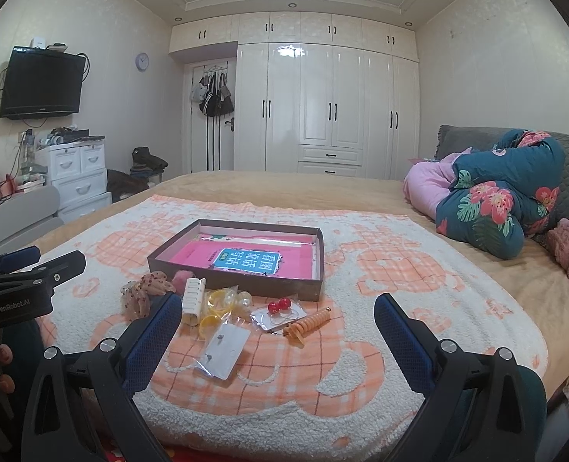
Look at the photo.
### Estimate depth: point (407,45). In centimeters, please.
Around 213.0 cm

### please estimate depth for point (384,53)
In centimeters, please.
Around 222.1 cm

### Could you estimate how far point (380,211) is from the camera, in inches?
Around 35.0 in

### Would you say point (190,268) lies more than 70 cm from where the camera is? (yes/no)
No

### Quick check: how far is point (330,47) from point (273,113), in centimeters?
Around 116.7 cm

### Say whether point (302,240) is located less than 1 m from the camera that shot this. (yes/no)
Yes

